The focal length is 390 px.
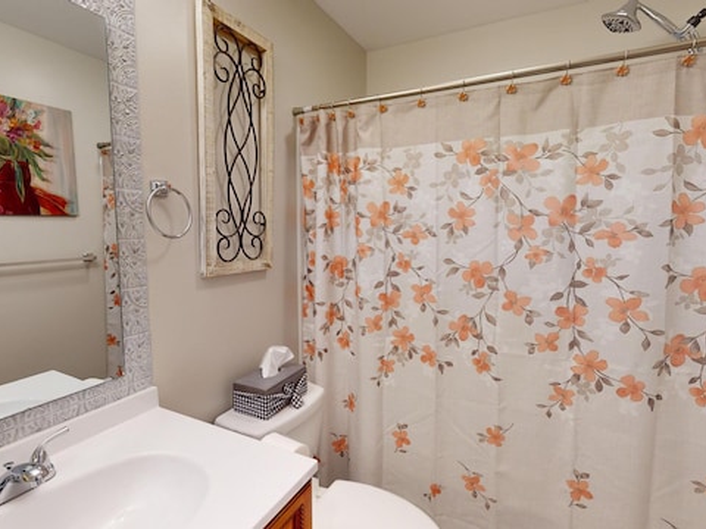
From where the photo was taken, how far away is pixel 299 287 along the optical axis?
1759 mm

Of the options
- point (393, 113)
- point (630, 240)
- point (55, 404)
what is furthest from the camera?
point (393, 113)

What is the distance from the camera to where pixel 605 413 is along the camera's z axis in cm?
135

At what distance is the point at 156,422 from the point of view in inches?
40.0

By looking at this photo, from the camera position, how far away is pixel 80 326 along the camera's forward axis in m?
0.94

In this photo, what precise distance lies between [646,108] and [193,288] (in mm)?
1494

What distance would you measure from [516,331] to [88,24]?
1568mm

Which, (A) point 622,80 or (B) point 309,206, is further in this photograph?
(B) point 309,206

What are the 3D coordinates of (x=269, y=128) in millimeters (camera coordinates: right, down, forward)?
(-331, -533, 1490)

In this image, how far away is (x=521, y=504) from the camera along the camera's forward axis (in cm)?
149

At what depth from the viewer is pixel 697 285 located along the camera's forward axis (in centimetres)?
124

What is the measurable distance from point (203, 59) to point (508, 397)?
1562mm

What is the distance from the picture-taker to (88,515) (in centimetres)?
80

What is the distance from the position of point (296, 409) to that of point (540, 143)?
1267 millimetres

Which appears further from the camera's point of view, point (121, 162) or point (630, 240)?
point (630, 240)

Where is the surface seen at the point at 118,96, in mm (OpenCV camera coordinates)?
(-616, -440, 964)

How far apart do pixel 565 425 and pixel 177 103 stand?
167 centimetres

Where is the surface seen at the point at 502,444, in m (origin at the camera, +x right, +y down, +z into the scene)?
(0.55, 0.68, 1.50)

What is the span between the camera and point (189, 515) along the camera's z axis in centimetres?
79

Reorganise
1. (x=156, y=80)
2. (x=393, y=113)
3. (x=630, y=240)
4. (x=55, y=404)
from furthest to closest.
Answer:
(x=393, y=113) > (x=630, y=240) > (x=156, y=80) > (x=55, y=404)

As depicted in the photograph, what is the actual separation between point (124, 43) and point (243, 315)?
0.92 m

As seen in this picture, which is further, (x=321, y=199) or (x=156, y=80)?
(x=321, y=199)

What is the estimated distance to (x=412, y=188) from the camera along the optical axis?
152cm
